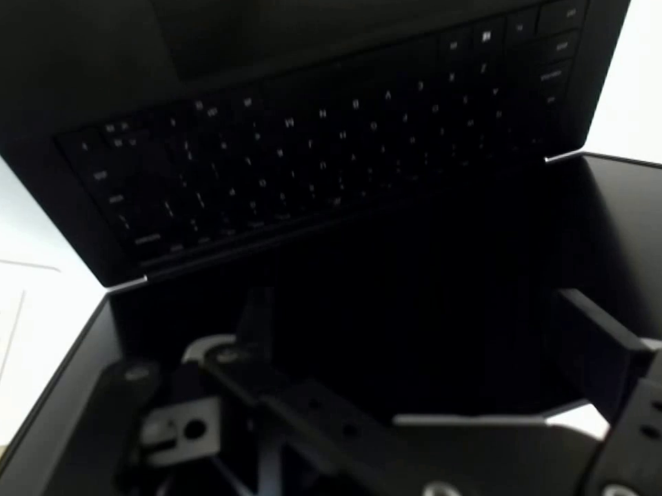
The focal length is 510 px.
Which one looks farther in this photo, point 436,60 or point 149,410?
point 436,60

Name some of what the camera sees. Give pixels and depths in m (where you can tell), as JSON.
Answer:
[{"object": "keyboard", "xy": [316, 149], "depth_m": 0.298}, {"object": "dark screen", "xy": [392, 255]}]

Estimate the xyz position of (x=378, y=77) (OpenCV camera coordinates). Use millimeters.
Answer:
(26, -93, 277)

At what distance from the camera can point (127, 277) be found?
1.072 ft

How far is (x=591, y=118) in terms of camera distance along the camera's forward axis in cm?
34.7

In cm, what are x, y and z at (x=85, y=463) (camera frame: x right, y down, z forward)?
(-4.0, 3.5, 8.1)

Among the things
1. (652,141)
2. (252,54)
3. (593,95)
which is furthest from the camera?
(652,141)

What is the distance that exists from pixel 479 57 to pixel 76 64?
8.21 inches

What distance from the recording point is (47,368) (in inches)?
15.20

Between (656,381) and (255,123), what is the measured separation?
222 millimetres

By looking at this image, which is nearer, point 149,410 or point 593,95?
point 149,410

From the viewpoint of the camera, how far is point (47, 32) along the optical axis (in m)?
0.213

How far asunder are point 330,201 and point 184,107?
0.114 m

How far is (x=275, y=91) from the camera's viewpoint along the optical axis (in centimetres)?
26.4

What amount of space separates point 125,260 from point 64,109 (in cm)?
10.8

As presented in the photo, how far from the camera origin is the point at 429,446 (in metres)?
0.090

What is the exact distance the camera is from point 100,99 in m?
0.240

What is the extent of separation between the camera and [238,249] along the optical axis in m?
0.336
